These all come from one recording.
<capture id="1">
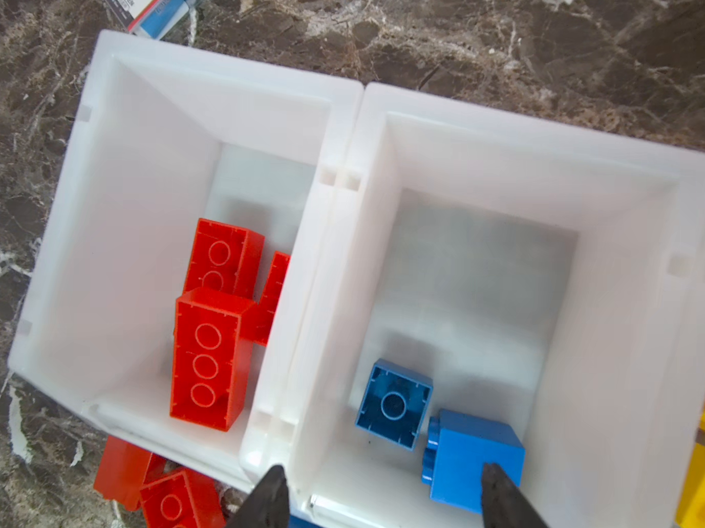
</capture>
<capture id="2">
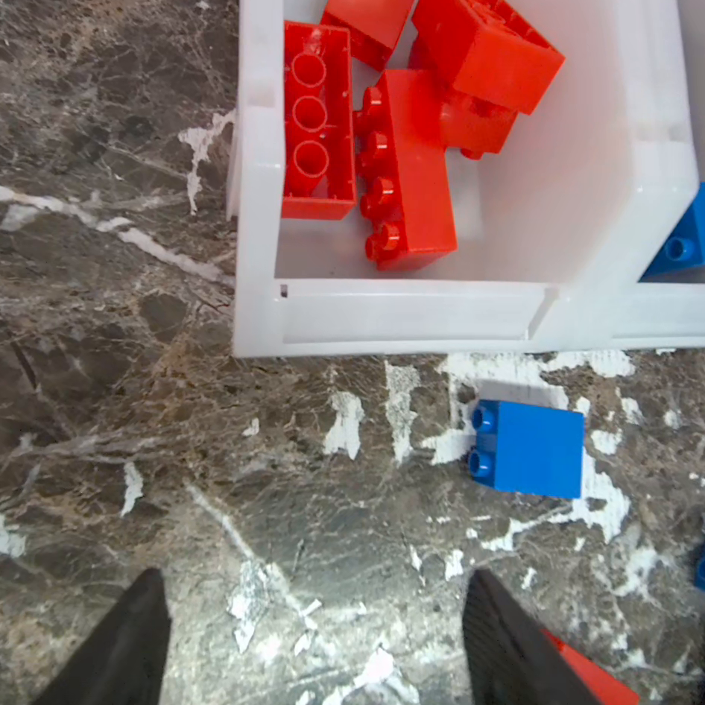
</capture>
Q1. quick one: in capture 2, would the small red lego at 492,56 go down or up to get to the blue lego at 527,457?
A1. down

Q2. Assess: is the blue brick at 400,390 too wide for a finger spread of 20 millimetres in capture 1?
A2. yes

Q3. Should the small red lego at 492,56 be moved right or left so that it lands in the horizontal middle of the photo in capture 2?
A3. left

